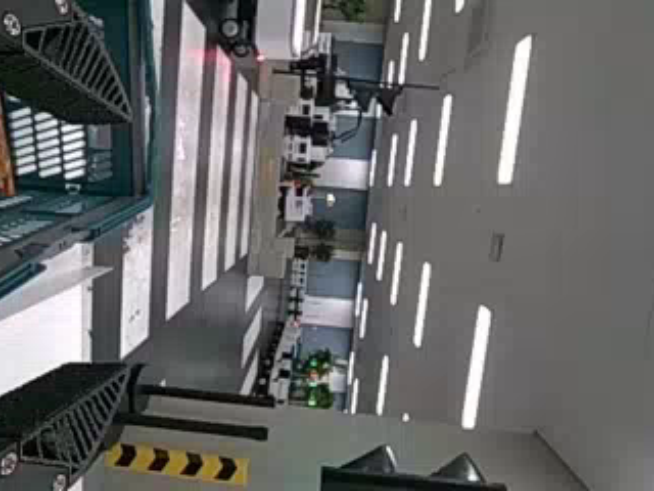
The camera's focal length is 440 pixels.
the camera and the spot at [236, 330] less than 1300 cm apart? Yes
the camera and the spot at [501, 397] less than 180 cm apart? No
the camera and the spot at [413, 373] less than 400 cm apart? No
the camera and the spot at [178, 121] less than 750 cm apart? Yes
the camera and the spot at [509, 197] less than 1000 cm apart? Yes
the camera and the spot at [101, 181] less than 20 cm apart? No
